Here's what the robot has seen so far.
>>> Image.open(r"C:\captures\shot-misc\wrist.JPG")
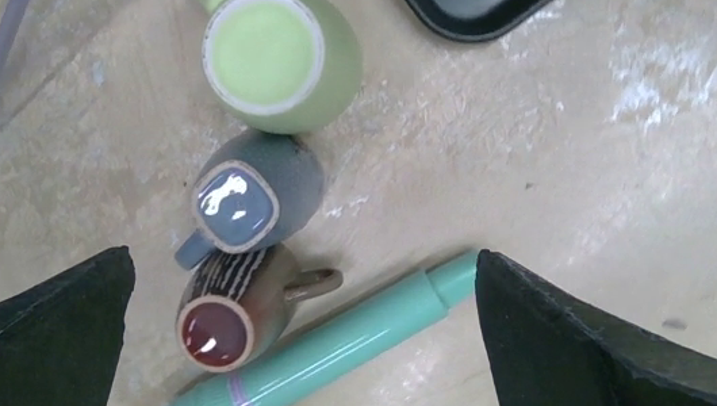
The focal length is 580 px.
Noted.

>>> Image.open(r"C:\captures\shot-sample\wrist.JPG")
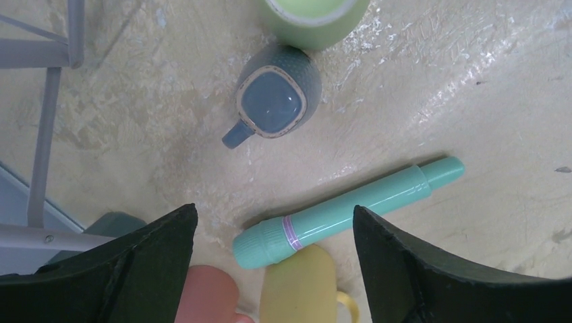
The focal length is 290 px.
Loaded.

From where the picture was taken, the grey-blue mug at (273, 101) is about 18.2 cm away.
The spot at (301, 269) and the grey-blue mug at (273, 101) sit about 18.3 cm from each other.
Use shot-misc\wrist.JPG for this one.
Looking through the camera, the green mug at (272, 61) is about 25.9 cm away.
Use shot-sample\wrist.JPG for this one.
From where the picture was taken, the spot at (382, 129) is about 27.3 cm away.
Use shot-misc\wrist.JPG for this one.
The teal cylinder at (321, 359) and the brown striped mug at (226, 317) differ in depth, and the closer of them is the brown striped mug.
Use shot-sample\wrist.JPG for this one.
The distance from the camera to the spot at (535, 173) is 27.8 cm.
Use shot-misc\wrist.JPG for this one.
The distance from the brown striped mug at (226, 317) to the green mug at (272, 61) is 13.0 cm.
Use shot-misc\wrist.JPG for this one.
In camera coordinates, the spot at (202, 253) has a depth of 31.9 cm.
